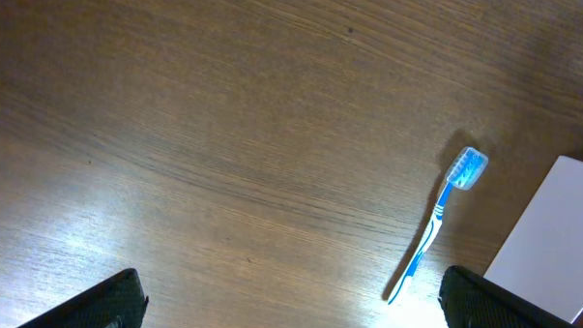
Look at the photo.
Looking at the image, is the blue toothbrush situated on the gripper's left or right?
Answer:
right
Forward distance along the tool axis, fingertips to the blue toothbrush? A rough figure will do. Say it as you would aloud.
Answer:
eighteen centimetres
